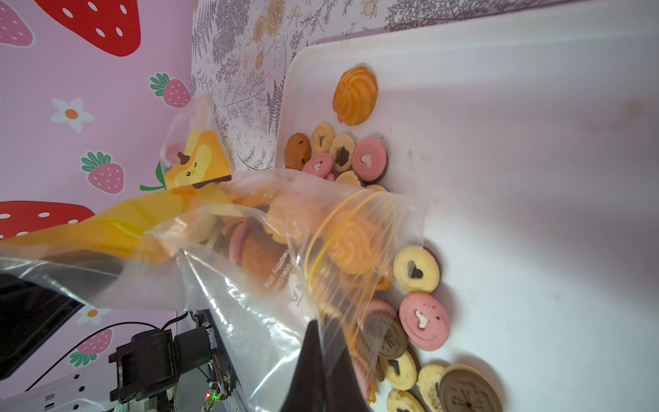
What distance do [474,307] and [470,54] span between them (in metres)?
0.14

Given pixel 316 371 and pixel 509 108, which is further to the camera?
pixel 509 108

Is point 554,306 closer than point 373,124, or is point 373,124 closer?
point 554,306

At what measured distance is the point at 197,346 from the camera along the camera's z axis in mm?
427

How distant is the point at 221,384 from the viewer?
0.42 meters

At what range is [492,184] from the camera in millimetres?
132

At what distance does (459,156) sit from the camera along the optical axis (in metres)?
0.14

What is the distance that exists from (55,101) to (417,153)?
696 millimetres

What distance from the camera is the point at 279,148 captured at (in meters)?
0.27

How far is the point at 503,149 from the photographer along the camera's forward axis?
12.8 cm

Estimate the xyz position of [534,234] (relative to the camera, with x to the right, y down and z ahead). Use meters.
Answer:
(0.101, 0.013, 0.121)

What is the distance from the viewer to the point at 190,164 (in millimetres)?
398

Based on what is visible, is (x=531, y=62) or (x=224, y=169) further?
(x=224, y=169)

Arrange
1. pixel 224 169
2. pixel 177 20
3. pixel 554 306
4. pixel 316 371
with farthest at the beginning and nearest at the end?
1. pixel 177 20
2. pixel 224 169
3. pixel 554 306
4. pixel 316 371

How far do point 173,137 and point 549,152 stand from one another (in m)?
0.51

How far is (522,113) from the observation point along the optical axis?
0.402ft

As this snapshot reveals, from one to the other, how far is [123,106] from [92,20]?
0.15 m

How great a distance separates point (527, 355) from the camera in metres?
0.12

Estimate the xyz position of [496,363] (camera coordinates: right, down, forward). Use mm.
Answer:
(91, 80, 135)

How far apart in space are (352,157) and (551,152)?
121 mm

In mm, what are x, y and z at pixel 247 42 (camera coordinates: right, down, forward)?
(-120, -223, 338)

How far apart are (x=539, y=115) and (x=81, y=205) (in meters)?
0.77

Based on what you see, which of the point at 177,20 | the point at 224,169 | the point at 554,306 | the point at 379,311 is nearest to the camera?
the point at 554,306
